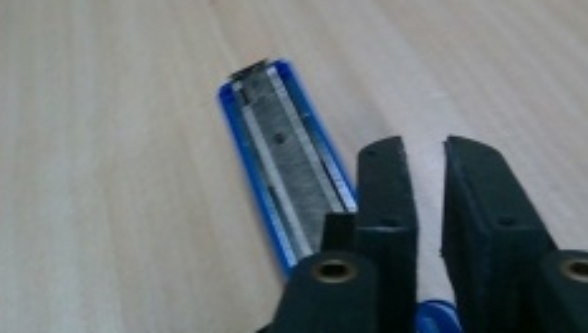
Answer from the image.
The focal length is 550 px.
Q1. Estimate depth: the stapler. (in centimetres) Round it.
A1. 16 cm

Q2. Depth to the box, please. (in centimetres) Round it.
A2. I can't find the box in this picture.

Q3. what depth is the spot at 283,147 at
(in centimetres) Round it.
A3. 16 cm

